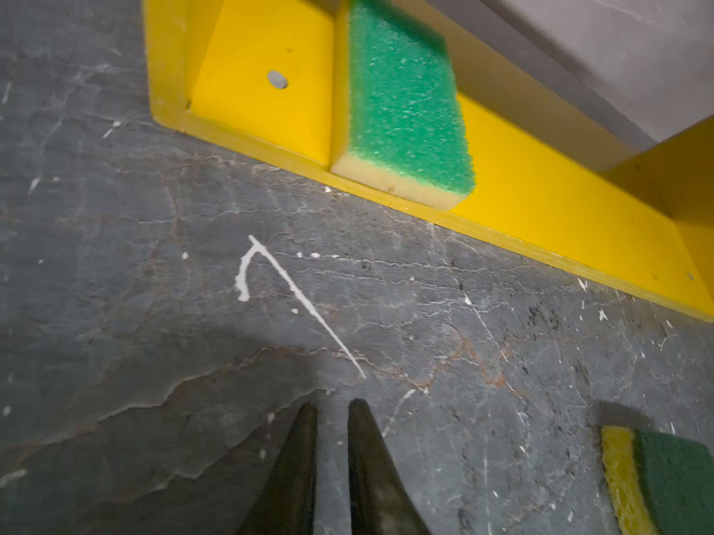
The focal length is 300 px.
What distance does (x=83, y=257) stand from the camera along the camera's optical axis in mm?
87

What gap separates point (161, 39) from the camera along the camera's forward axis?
85 mm

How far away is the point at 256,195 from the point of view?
4.90 inches

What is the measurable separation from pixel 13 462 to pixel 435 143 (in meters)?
0.175

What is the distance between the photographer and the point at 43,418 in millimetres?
73

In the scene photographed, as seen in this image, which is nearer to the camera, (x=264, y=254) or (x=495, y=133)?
(x=264, y=254)

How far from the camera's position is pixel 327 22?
170 millimetres

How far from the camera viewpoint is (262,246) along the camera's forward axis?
11.9cm

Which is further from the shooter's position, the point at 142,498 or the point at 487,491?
the point at 487,491

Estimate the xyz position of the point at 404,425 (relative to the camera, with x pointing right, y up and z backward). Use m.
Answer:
(0.018, -0.059, -0.125)

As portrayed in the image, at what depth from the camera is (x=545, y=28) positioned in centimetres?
41.5

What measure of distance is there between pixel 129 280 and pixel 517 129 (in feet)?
0.906

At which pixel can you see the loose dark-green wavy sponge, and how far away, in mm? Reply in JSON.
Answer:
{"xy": [685, 482], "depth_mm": 168}

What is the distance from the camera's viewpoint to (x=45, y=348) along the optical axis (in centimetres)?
7.7

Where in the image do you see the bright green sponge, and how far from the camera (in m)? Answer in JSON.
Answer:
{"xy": [409, 101], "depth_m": 0.147}

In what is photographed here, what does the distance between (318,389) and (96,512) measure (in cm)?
6.6

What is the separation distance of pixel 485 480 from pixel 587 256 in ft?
0.572

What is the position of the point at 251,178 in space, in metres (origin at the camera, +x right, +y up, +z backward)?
(-0.046, 0.036, -0.126)

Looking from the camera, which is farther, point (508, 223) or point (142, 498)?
point (508, 223)

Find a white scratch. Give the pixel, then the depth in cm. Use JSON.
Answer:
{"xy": [300, 297], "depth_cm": 12.0}
